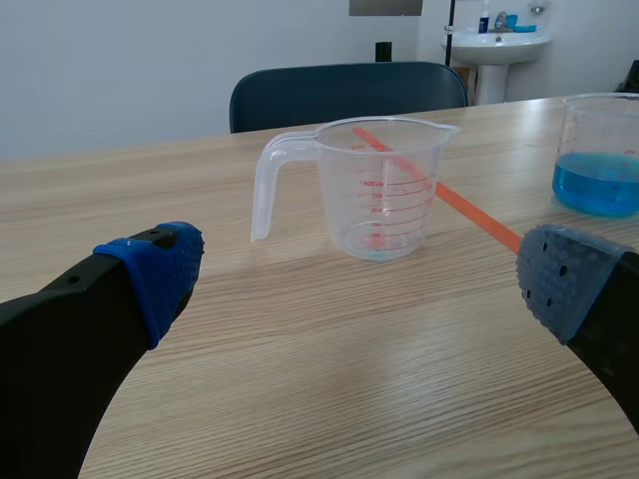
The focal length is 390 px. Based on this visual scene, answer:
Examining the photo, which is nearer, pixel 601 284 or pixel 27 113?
pixel 601 284

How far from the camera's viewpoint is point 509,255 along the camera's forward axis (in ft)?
0.94

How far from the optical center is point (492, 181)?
411 millimetres

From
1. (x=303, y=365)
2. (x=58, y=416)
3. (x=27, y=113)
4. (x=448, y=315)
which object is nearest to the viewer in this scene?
(x=58, y=416)

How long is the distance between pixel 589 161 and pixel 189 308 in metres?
0.33

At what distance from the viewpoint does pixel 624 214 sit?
326 millimetres

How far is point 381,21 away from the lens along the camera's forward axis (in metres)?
1.86

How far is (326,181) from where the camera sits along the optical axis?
0.873 ft

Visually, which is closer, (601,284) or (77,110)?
(601,284)

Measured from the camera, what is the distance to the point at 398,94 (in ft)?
2.39

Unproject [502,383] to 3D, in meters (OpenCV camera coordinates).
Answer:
(0.088, 0.067, 0.191)

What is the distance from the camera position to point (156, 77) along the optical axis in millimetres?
1320

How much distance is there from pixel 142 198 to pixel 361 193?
269 millimetres

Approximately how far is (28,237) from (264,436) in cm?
30.9

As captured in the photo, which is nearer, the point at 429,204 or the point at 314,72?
the point at 429,204

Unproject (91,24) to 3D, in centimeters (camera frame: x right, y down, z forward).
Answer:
(-70.7, -67.9, 118.5)

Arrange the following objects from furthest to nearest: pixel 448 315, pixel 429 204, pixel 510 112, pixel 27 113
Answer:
pixel 27 113, pixel 510 112, pixel 429 204, pixel 448 315

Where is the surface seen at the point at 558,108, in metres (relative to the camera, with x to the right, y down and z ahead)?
(0.414, -0.243, 0.683)

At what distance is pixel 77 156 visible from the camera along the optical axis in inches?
21.98

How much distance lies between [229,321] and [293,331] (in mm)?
41

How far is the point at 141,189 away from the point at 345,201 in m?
0.28

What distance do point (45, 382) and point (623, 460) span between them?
0.20 m

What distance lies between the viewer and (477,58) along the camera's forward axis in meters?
2.24
